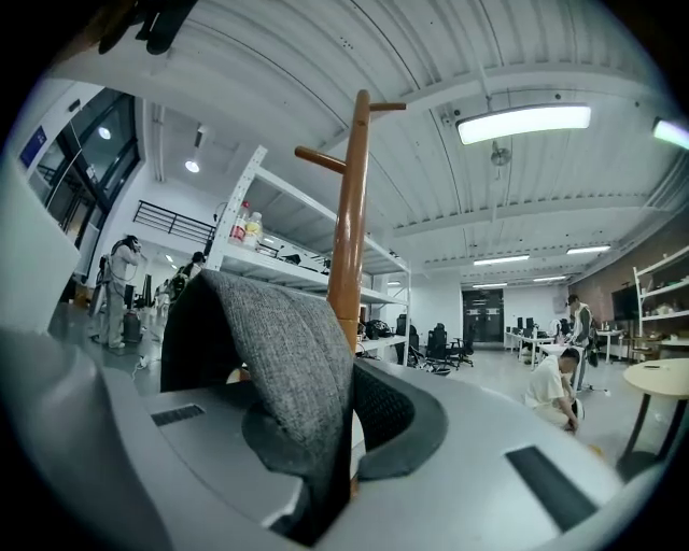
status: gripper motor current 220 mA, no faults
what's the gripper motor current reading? The gripper motor current is 220 mA.
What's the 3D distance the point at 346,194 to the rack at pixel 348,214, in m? 0.03 metres
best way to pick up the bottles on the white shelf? Grip around the body, keep upright.
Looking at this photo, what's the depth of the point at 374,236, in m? 2.97 metres
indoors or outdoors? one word Indoors
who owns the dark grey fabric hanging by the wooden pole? Can't tell who owns it from the photo.
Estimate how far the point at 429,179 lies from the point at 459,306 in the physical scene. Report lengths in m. 4.12 metres
